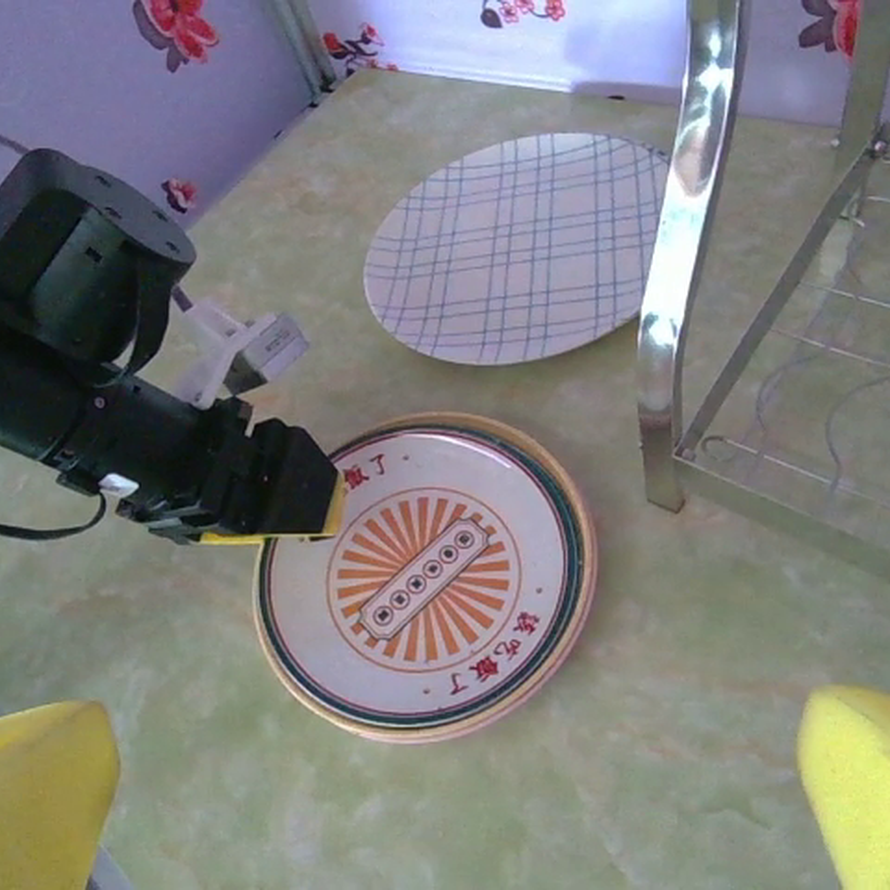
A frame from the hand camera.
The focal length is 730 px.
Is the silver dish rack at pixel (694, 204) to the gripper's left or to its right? right
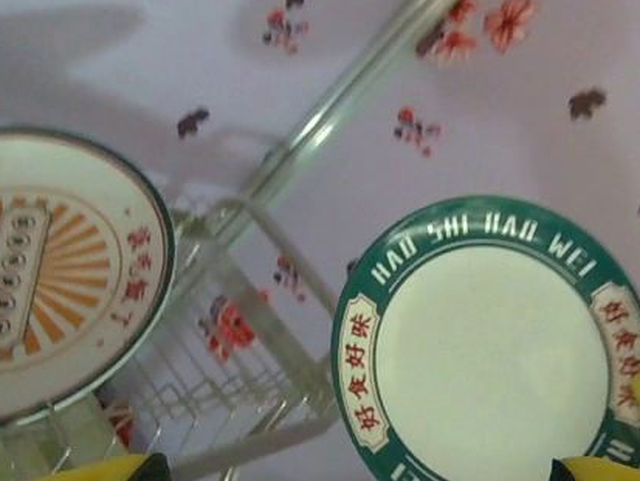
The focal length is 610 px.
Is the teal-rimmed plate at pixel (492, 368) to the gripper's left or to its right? right
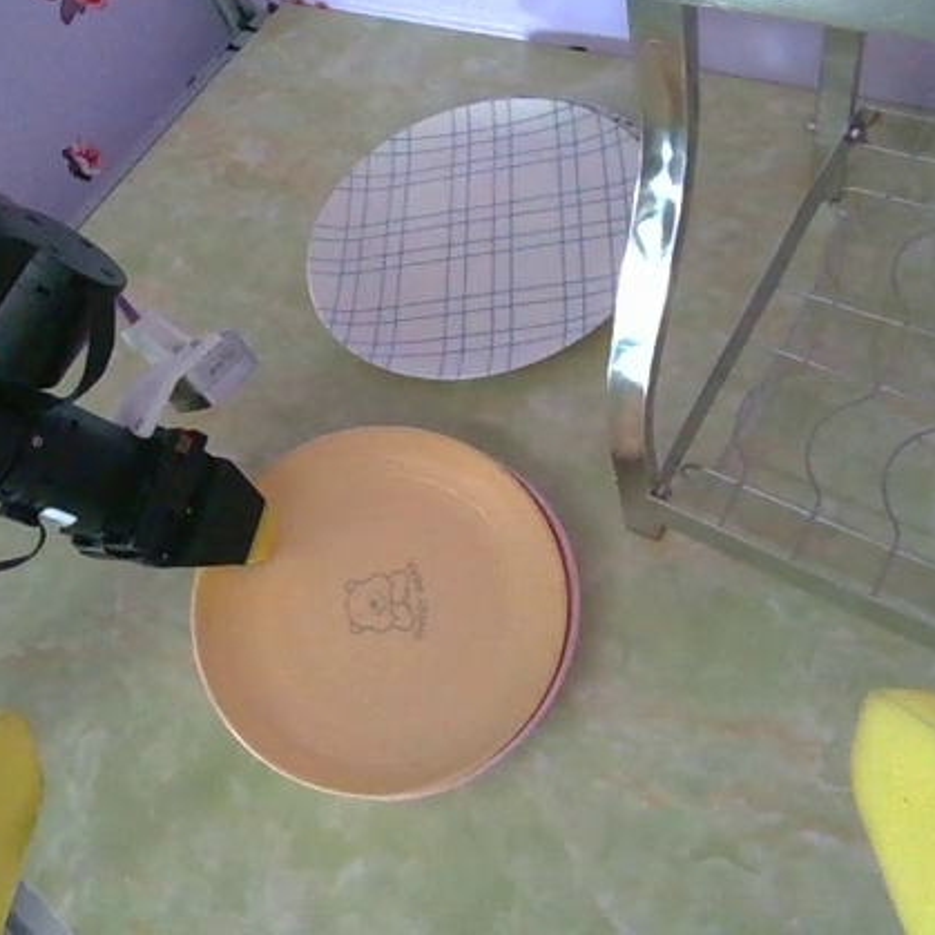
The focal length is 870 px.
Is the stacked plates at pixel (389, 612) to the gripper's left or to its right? left
